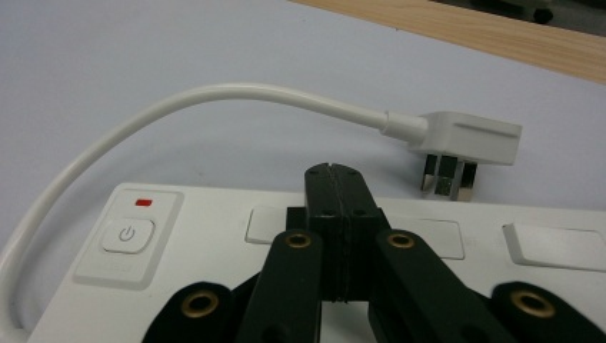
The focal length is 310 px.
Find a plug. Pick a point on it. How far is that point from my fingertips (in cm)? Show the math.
Where the fingertips would meet: at (327, 189), depth ≈ 11.2 cm
Plug: at (463, 140), depth ≈ 11.9 cm
Forward = object depth − fingertip depth = 11.9 − 11.2 = 0.7 cm
Right of the fingertips ≈ 5.3 cm
Down from the fingertips ≈ -1.8 cm
Total distance = √(forward² + right² + down²) = √(0.7² + 5.3² + (-1.8)²) = 5.6 cm
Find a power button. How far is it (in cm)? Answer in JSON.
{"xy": [129, 232], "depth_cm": 11.4}
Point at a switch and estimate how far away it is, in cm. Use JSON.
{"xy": [543, 246], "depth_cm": 9.8}
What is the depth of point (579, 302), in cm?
8.9
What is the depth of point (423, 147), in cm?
12.9
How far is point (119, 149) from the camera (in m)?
0.177
